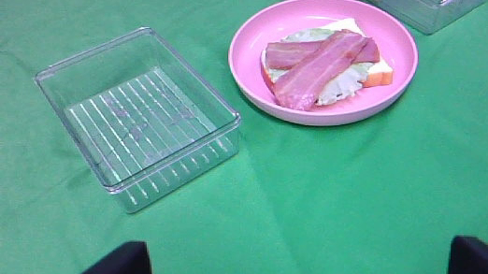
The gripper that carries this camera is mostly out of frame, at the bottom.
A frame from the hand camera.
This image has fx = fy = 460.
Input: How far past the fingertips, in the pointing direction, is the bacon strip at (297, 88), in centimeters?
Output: About 37.6 cm
